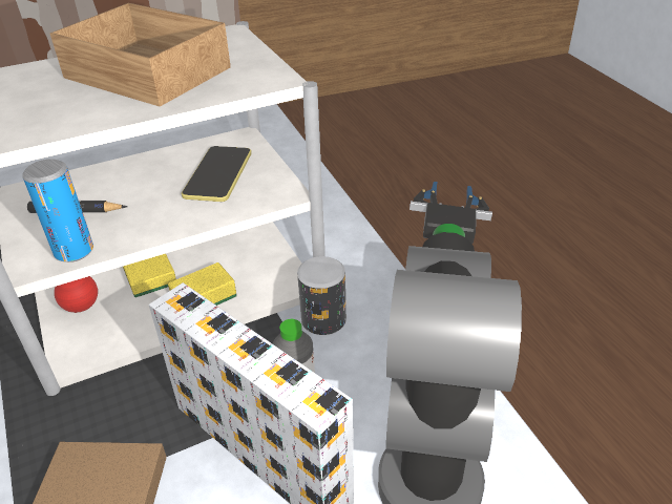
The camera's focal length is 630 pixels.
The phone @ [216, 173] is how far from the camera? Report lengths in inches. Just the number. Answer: 39.6
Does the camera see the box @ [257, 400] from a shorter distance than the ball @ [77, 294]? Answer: Yes
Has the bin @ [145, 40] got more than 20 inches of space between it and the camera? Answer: Yes
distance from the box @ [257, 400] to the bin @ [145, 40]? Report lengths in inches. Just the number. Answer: 22.9
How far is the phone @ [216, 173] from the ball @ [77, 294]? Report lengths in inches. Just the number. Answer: 11.6
